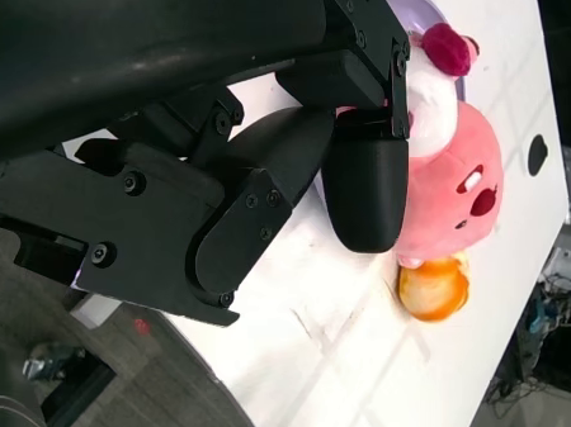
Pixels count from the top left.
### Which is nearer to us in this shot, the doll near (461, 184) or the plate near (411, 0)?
doll

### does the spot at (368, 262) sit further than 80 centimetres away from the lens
No

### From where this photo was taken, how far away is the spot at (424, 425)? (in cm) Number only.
58.0

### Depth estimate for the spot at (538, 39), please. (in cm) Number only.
60.8

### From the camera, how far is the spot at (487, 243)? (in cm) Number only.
61.6

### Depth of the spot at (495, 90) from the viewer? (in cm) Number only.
55.3

